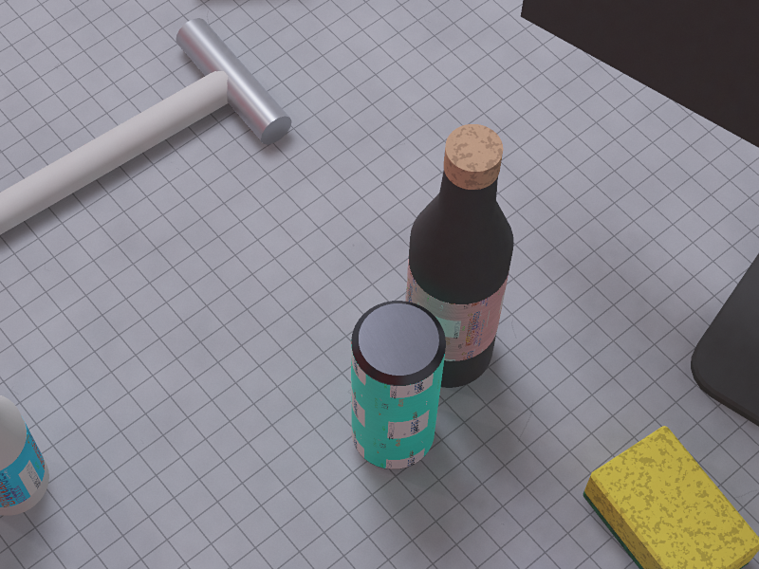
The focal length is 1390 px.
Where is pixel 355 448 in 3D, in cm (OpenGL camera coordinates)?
(-1.5, -10.4, -88.3)

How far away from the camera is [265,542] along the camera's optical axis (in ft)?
2.79

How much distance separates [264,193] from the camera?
975mm

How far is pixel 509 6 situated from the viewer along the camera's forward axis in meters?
1.06

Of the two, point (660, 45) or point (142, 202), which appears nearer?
point (660, 45)

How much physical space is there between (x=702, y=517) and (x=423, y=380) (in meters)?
0.20

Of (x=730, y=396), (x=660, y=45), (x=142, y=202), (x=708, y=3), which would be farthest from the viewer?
(x=142, y=202)

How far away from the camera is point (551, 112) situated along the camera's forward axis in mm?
1014

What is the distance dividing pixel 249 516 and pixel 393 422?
121mm

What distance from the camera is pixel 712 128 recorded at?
3.310 feet

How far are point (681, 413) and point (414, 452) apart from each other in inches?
7.12

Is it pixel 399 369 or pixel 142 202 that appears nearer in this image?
pixel 399 369

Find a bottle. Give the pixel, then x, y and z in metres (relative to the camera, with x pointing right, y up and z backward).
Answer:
[463, 253], at (0.047, 0.017, -0.769)

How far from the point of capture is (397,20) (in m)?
1.05

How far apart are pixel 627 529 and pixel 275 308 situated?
0.898ft

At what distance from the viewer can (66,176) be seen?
0.95 meters

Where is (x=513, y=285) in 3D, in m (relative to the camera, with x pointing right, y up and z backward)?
(0.091, -0.001, -0.942)

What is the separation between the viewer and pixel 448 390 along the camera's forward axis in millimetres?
904
